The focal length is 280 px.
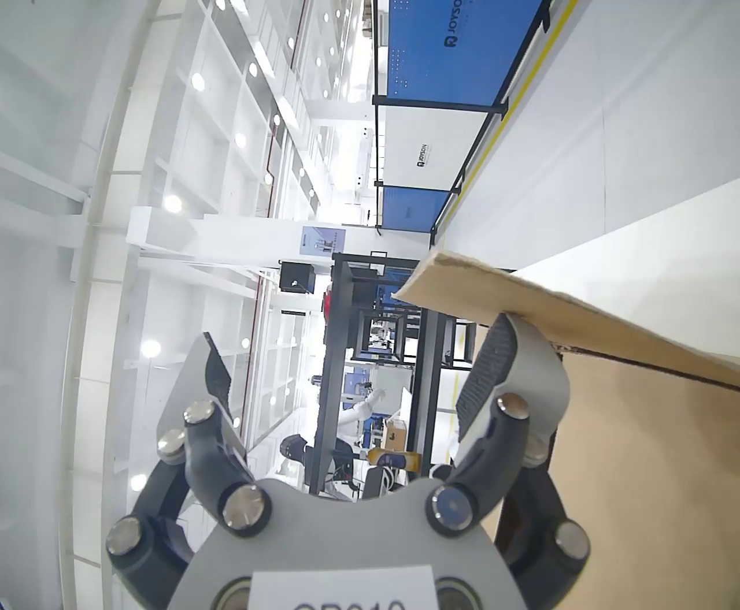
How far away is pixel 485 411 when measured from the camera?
7.6 centimetres

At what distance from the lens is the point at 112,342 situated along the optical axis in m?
3.170

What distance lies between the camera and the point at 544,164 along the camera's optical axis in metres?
1.700

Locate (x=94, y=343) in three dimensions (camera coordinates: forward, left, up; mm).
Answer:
(3170, 3188, -464)

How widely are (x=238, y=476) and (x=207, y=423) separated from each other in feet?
0.060

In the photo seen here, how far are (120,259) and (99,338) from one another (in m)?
0.963

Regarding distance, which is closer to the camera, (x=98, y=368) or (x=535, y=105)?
(x=535, y=105)

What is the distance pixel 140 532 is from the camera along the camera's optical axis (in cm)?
6.0

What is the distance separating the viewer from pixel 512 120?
2.243 m

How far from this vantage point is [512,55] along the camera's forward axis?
1.886 metres

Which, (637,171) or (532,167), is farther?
(532,167)

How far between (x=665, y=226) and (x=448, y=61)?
242.1 cm

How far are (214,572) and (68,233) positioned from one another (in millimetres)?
4455

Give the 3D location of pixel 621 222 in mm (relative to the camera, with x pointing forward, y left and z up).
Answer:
(1073, -1040, 332)

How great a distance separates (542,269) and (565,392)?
1.713 feet

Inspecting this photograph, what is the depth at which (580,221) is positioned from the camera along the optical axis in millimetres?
1325

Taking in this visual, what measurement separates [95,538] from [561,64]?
5.926 meters

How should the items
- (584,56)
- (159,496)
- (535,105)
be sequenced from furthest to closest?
(535,105) > (584,56) > (159,496)

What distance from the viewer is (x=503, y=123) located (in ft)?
7.886

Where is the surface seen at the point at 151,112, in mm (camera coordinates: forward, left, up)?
(3086, 2504, 2260)

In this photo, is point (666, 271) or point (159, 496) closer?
point (159, 496)

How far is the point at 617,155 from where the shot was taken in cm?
110.6

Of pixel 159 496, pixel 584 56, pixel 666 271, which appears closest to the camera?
pixel 159 496
